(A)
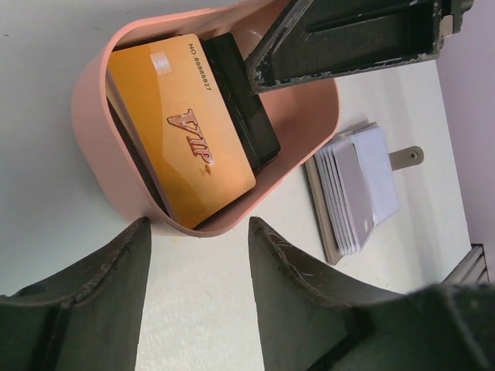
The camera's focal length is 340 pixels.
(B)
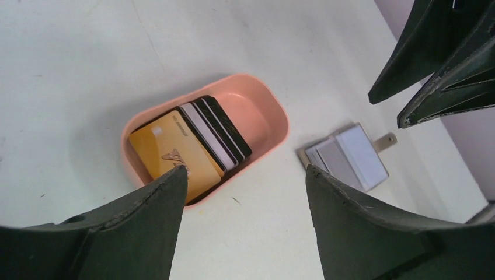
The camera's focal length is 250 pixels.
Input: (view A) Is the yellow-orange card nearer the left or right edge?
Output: left
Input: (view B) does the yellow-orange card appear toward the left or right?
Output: left
